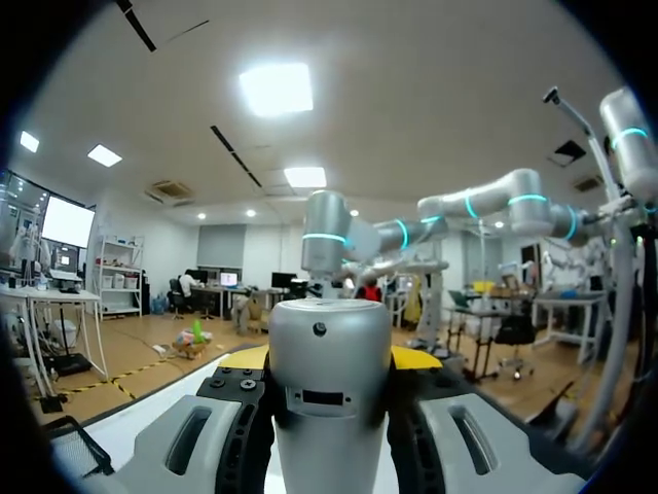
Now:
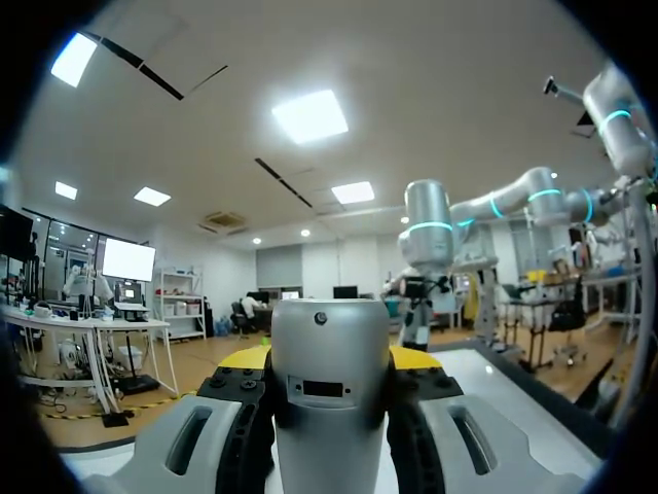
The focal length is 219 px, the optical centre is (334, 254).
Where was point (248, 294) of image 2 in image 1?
[187, 272]
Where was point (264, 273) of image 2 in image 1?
[205, 251]
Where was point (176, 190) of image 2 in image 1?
[129, 151]
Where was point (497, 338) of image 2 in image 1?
[439, 343]
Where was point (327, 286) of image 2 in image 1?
[266, 271]
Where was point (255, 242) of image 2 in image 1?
[200, 217]
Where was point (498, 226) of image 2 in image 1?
[449, 233]
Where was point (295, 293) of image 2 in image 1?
[234, 276]
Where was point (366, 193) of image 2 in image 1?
[318, 180]
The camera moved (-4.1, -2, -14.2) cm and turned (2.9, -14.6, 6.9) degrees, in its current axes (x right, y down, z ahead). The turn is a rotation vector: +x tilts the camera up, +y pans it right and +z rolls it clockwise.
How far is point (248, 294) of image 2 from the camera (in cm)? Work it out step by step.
Match in image 1: (187, 272)
Lens distortion: too large to triangulate
Depth by eye ≈ 547.7 cm
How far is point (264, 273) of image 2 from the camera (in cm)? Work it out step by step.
Match in image 1: (205, 251)
Lens distortion: too large to triangulate
Depth by eye ≈ 565.3 cm
